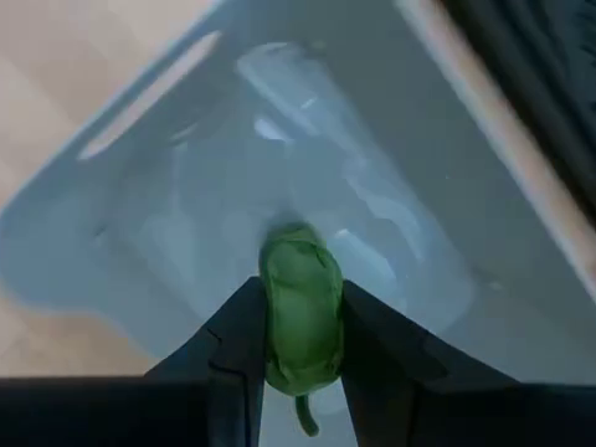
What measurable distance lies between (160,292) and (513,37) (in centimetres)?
20.4

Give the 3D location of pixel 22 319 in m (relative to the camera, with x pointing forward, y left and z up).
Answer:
(0.193, 0.139, -0.049)

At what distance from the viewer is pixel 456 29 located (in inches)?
7.81

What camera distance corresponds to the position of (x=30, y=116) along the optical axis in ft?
0.563

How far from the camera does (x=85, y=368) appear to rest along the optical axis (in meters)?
0.205

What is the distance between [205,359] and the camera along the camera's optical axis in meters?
0.062

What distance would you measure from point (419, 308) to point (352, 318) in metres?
0.151

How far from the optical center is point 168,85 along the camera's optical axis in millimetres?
179

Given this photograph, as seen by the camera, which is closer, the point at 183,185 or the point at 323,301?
the point at 323,301

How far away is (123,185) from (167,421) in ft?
0.546

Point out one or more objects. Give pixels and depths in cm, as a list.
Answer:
- pale grey bin (176, 134): 18.1 cm

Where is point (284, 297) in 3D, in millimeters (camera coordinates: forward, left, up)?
(90, 3, -17)

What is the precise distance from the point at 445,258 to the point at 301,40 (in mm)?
133

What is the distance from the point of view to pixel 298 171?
7.72 inches

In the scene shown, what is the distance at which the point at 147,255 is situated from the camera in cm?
19.3

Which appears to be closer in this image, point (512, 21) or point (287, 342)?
point (287, 342)

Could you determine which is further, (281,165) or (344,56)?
(281,165)

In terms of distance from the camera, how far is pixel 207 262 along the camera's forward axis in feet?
0.653
